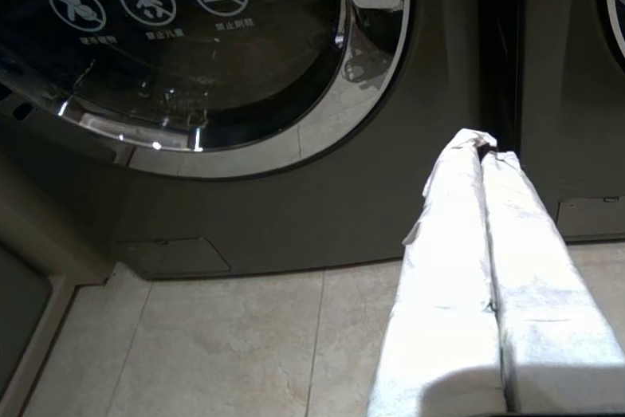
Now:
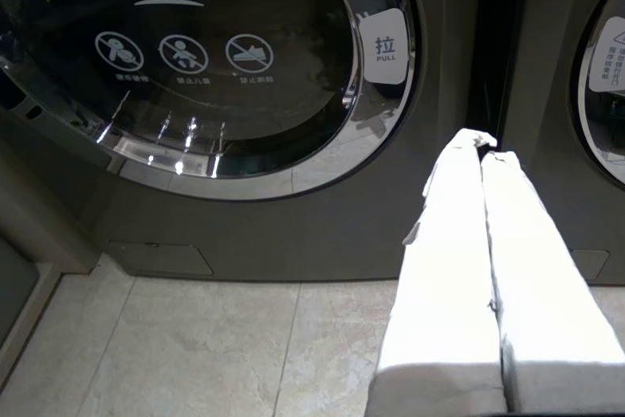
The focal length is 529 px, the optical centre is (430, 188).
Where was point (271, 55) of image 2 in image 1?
out of view
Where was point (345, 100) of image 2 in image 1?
[338, 40]
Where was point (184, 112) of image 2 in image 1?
[159, 77]
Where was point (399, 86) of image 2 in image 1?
[396, 13]
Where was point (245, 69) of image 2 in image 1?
[220, 12]
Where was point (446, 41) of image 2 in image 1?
out of view
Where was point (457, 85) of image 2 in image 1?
[463, 5]
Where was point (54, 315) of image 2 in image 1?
[72, 329]
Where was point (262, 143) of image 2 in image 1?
[255, 106]
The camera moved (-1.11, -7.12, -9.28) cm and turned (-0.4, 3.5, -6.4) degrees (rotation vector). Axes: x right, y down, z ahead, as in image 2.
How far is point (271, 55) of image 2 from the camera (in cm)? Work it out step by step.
Match in image 1: out of view, so can't triangulate
Depth by eye ≈ 61.0 cm
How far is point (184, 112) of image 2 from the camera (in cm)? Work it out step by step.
Match in image 1: (159, 77)
Lens distortion: small
With the camera's turn undone = (159, 77) rotated by (0.4, -3.5, 6.4) degrees = (131, 37)
Disparity in y = 37 - 112 = -75 px
Pixels from centre = 37 - 188 = -151 px
Depth = (focal length · move down - pixels from centre · move ahead) / disparity = (529 · (-7.12) - (-151) · (-9.28)) / (-75) = (-3766.48 - 1401.28) / (-75) = -5167.76 / (-75) = 68.9 cm
